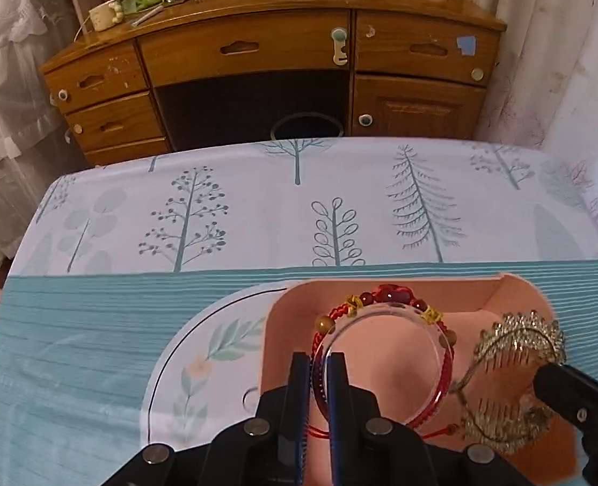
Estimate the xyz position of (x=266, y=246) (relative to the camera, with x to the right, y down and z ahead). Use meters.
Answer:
(-0.026, 0.003, 0.262)

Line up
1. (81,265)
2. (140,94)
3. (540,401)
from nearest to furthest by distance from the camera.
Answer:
(540,401)
(81,265)
(140,94)

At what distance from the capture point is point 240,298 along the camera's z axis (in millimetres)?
236

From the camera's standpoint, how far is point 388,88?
70.3cm

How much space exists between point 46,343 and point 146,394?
0.12 metres

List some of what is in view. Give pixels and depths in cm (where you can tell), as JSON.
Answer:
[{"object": "red cord bracelet", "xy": [394, 295]}, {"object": "gold tiara", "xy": [515, 341], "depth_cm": 12.4}]

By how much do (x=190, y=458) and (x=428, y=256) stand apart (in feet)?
0.74

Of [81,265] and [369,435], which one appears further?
[81,265]

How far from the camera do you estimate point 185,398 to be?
194 mm

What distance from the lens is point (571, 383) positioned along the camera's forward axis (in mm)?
96

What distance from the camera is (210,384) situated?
0.20 meters

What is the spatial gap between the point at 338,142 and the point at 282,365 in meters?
0.24

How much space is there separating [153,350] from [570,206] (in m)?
0.42

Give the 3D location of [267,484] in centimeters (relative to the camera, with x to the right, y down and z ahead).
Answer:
(-0.8, 5.5, 6.1)

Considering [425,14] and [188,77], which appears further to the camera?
[188,77]

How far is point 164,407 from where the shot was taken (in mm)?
190

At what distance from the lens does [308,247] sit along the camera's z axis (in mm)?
258

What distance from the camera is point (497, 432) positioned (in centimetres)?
11.6
